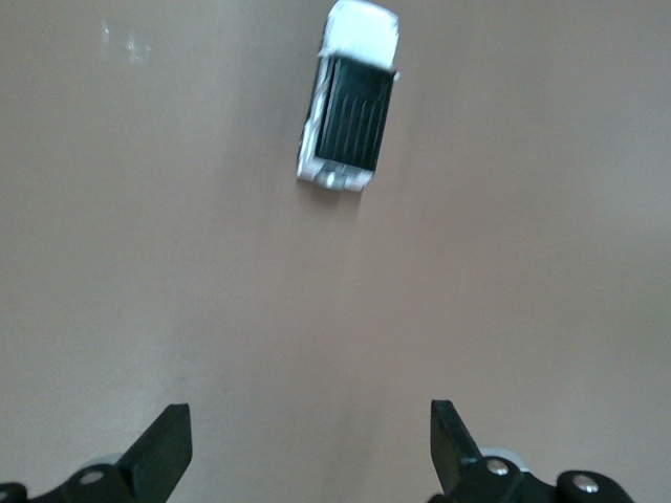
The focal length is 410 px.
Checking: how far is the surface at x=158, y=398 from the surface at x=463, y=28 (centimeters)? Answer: roughly 36.8 cm
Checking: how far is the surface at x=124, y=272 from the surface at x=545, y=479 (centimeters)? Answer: roughly 41.4 cm
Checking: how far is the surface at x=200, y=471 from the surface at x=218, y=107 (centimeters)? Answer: roughly 26.9 cm
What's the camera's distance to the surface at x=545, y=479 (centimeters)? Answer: That's 38.5 cm.
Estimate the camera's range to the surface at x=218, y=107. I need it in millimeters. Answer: About 284 mm.
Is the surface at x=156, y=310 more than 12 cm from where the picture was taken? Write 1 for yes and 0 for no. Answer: 1
